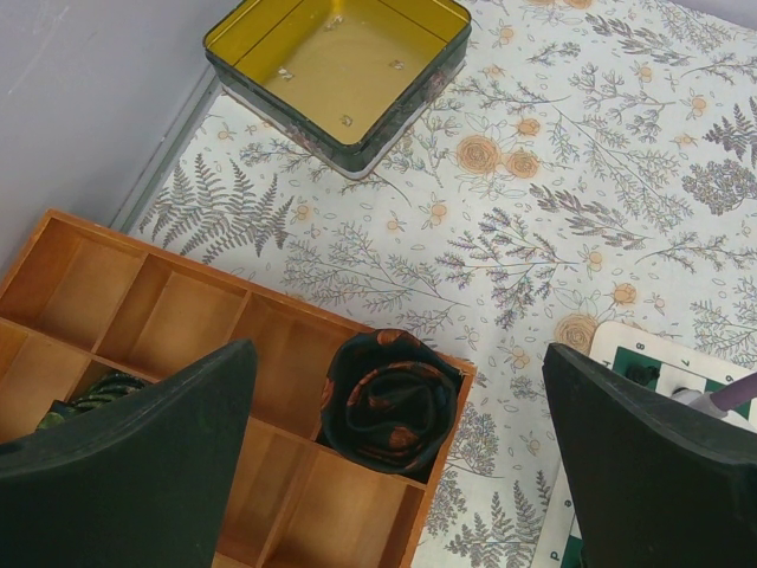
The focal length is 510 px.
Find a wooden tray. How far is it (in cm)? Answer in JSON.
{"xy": [154, 292], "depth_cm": 40.1}
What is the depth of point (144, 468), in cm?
8.6
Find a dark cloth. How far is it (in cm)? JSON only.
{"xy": [390, 389], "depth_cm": 34.3}
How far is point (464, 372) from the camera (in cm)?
35.6
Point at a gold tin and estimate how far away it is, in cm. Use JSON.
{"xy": [338, 65], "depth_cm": 47.9}
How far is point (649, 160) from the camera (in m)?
0.458
